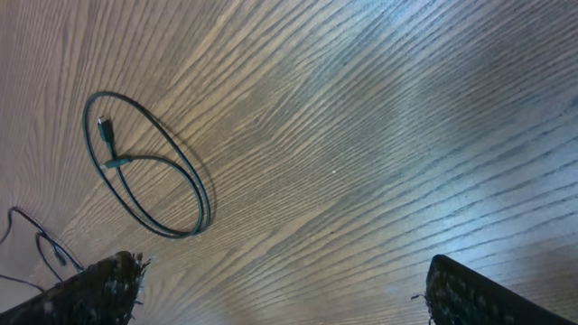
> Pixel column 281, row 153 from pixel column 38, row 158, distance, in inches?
Close to 16.7in.
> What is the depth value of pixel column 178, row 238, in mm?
Looks like 367mm.
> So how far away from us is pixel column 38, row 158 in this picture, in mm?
Looks like 443mm.
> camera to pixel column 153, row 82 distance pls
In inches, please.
Somewhere near 10.6in.
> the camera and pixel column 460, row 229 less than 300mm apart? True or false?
True.
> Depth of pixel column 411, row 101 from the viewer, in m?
Roughly 0.181m from the viewpoint.
